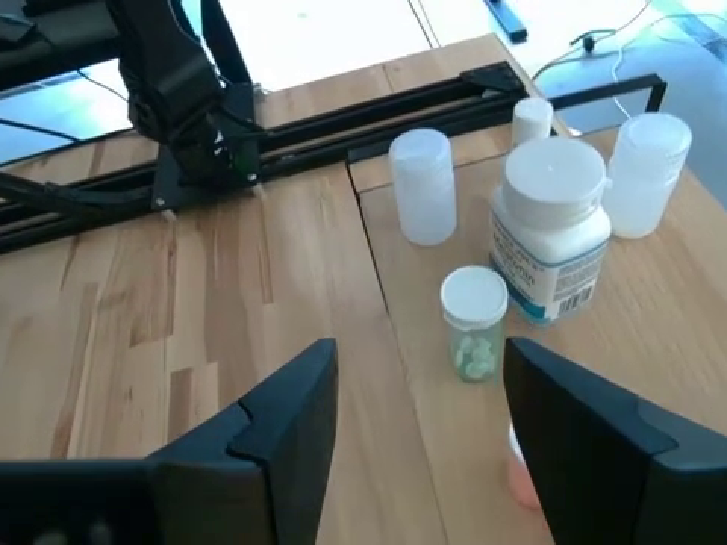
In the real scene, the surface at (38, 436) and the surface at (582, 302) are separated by 45.3 centimeters, point to point.
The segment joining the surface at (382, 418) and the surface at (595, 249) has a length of 23.3 centimeters.
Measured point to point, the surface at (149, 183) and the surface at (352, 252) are 29.6 centimeters apart.
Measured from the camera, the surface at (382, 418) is 38.3 centimeters away.
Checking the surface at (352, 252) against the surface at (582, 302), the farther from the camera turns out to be the surface at (352, 252).
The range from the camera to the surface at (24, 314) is 52.3 centimeters.
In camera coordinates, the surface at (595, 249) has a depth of 20.5 centimeters.
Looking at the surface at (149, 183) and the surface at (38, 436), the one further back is the surface at (149, 183).
